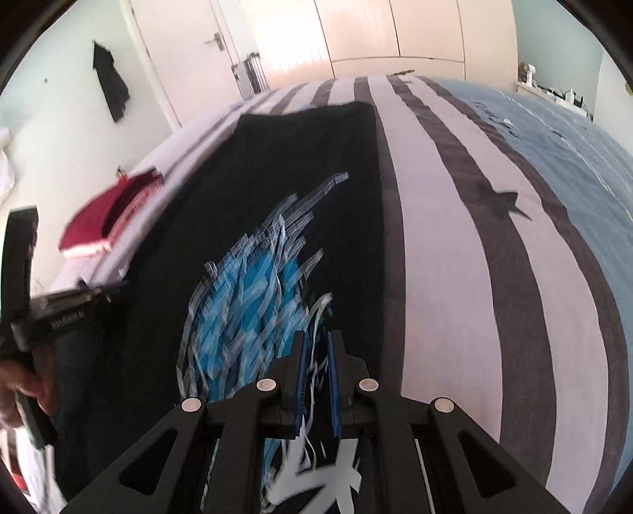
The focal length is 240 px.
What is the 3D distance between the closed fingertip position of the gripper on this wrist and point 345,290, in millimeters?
37

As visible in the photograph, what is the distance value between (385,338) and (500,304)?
0.260 feet

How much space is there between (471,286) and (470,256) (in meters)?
0.025

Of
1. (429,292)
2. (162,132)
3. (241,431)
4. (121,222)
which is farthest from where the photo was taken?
(162,132)

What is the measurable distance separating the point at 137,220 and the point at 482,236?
45.4 cm

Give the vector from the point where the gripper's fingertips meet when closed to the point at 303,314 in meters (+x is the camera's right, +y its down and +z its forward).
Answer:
(-0.010, -0.010, 0.019)

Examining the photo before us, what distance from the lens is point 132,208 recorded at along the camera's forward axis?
1.053 feet

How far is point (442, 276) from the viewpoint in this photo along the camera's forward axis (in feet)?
0.479

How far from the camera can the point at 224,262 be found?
193 millimetres

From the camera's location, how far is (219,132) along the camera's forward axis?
0.492 m

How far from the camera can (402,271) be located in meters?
0.156

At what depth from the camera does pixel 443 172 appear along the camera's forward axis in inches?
8.39

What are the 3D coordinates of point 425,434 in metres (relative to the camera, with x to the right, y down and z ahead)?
(0.035, 0.053, 0.061)

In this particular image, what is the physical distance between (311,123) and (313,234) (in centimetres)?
26.9

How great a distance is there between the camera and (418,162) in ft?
0.757

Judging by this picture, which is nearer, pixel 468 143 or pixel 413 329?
pixel 413 329

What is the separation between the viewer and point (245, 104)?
2.151ft

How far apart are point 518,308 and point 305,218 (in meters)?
0.177

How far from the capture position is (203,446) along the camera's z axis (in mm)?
54

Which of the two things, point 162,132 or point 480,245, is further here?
point 162,132

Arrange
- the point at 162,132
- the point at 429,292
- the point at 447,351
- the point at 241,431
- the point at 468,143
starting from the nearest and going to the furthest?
the point at 241,431 < the point at 447,351 < the point at 429,292 < the point at 468,143 < the point at 162,132

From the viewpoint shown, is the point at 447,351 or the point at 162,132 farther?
the point at 162,132

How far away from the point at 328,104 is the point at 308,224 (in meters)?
0.383

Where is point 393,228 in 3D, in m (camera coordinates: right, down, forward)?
(0.058, -0.032, 0.180)

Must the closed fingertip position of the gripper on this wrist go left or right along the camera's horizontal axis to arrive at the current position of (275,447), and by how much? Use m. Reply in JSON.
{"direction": "left", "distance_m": 0.023}

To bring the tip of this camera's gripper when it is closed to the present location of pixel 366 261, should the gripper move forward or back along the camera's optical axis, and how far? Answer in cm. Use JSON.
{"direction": "forward", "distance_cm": 3.4}

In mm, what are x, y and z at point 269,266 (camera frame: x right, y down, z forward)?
(-35, -3, 178)
